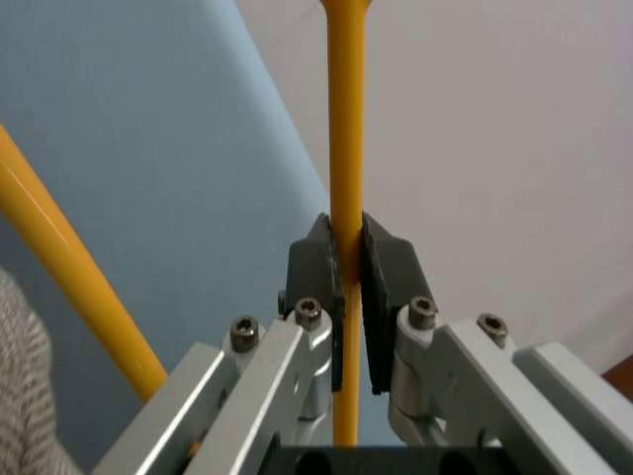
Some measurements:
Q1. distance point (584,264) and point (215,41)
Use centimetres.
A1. Around 74.1 centimetres.

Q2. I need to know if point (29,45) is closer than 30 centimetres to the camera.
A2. No.

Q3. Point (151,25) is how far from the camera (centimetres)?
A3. Around 46.0 centimetres.

